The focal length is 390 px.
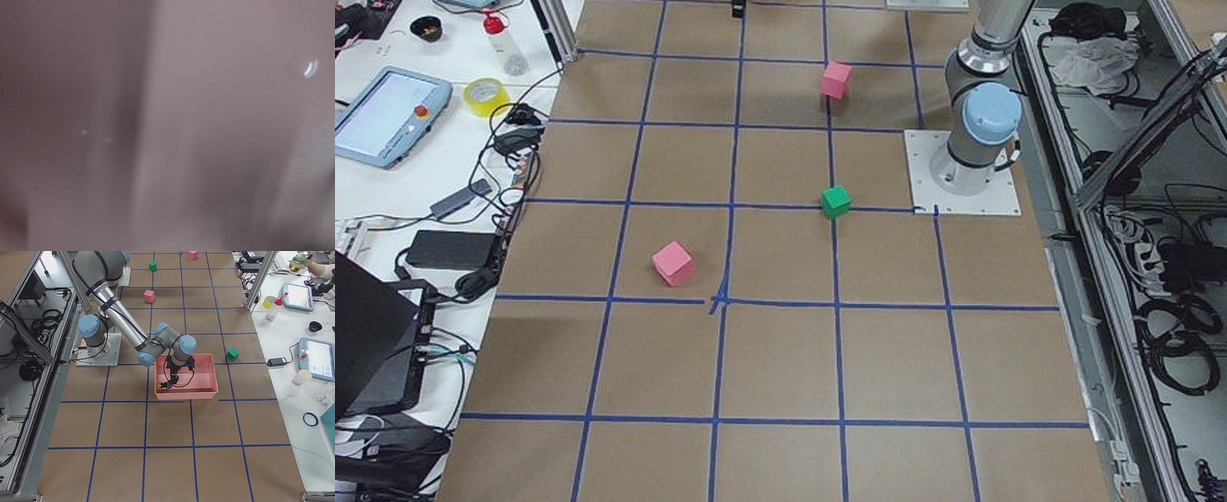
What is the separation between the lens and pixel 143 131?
0.143 metres

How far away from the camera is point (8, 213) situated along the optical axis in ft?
0.512

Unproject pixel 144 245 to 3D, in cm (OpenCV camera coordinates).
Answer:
(-1.0, 5.0, 16.0)

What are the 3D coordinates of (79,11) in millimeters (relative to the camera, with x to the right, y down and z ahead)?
(-29, -37, 129)

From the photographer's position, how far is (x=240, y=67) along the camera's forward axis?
134 mm

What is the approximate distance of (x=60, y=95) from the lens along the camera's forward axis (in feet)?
0.455

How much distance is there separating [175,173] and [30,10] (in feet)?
0.251

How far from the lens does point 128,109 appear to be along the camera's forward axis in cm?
14.0

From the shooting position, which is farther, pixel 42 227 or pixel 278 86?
pixel 42 227

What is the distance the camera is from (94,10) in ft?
0.423

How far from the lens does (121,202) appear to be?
153 millimetres

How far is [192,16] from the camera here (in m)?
0.129

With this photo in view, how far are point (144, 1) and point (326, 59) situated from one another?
0.063 meters

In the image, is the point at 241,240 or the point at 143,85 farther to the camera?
the point at 241,240

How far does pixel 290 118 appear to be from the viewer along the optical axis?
0.140 meters

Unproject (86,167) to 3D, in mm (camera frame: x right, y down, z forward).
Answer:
(-31, 16, 148)

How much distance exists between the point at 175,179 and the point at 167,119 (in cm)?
2.5

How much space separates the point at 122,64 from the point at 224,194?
2.47 inches

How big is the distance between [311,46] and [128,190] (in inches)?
3.28
